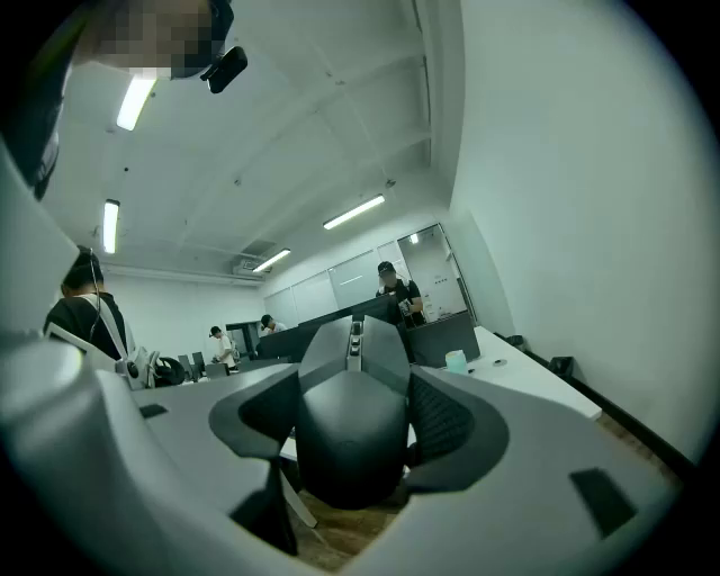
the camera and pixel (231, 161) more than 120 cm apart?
Yep
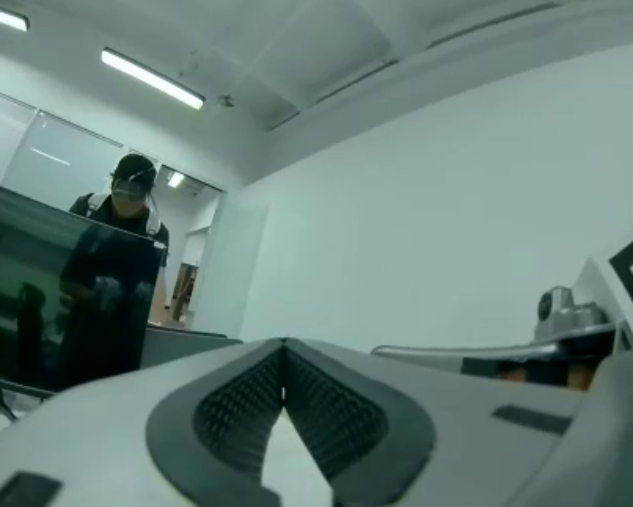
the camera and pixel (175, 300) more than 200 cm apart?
Yep
